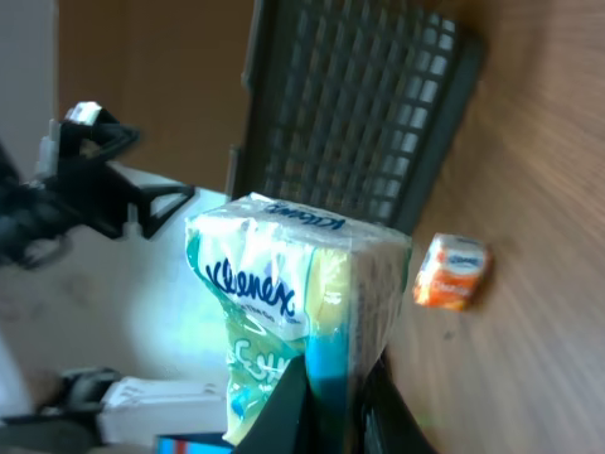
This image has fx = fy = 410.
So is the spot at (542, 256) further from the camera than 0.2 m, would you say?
yes
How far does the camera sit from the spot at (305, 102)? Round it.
approx. 0.52 m
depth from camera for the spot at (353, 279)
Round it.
approx. 0.07 m
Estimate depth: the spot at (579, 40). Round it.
approx. 0.30 m
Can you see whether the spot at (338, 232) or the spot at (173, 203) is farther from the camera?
the spot at (173, 203)
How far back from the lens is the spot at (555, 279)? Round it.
approx. 0.27 m
